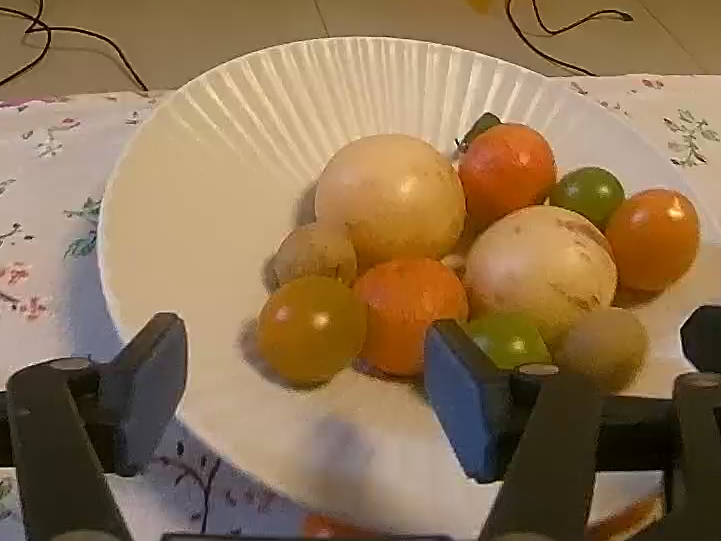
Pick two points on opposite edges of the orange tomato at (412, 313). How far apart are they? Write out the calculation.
Actual span ~ 3.4 cm
Edges: (407, 259), (419, 373)
Span in pixels = sqrt((419 - 407)**2 + (373 - 259)**2) = 115 px
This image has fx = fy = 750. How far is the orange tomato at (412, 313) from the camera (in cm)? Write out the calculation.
Distance = focal length * actual span / span in pixels = 750 * 3.4 / 115 = 22.2 cm
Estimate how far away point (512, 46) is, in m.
1.012
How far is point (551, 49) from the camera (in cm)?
102.0
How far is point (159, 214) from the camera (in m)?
0.226
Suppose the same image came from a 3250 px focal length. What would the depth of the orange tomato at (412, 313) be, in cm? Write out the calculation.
Distance = focal length * actual span / span in pixels = 3250 * 3.4 / 115 = 96.1 cm
